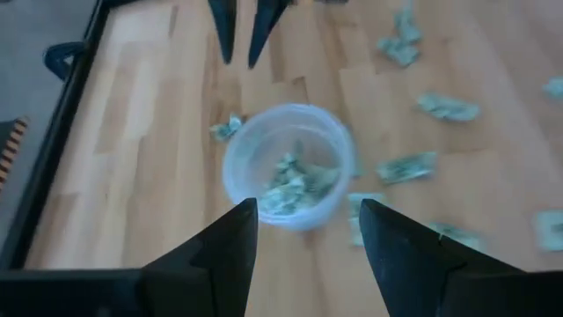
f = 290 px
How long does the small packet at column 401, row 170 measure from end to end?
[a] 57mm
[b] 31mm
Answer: [a]
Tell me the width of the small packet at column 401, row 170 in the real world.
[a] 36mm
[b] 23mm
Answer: [b]
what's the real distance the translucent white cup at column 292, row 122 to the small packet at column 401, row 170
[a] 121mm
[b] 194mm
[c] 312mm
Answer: [a]
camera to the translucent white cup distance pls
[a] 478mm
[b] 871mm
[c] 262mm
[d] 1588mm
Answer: [c]
